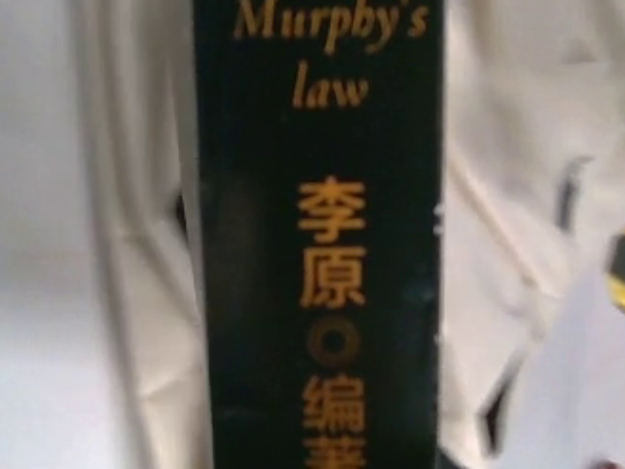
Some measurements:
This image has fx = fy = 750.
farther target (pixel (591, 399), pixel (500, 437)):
Pixel (591, 399)
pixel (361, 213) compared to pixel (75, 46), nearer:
Pixel (361, 213)
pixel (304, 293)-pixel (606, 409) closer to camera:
Pixel (304, 293)
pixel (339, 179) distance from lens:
5 cm
